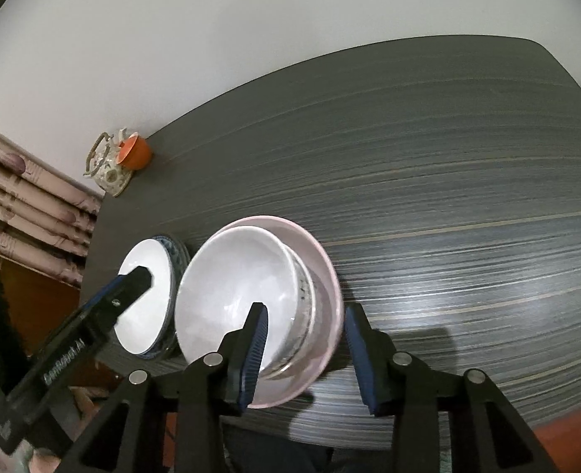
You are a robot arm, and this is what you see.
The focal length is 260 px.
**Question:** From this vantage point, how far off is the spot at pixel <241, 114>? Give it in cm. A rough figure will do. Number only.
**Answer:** 42

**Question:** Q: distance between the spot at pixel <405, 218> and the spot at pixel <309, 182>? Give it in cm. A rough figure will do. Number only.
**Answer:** 12

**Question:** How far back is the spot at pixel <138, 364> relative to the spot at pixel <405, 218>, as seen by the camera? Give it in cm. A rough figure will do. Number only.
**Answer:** 11

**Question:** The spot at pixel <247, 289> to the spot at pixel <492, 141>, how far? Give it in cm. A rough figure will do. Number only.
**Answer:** 31

